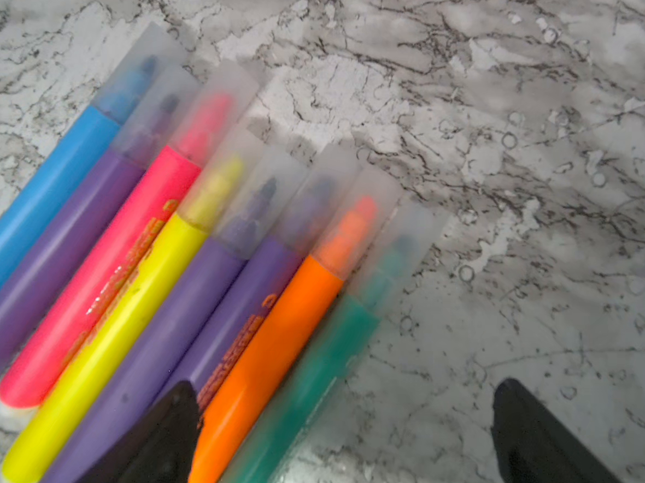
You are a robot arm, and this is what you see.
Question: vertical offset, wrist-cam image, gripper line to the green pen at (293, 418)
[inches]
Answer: According to the wrist camera, the green pen at (293, 418) sits relative to the claw's center line at 1.0 inches down.

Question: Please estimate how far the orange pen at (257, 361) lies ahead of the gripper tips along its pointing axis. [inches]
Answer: In the gripper's forward direction, the gap from the tips to the orange pen at (257, 361) measures 0.8 inches.

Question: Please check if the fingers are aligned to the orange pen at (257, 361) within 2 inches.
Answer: yes

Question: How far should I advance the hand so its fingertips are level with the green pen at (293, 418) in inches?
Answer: The forward offset of the green pen at (293, 418) from the gripper's fingertips along the gripper's pointing direction is 0.5 inches.

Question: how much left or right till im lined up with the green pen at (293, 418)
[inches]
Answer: The left/right gap between the gripper fingers and the green pen at (293, 418) measures 0.7 inches to the left.

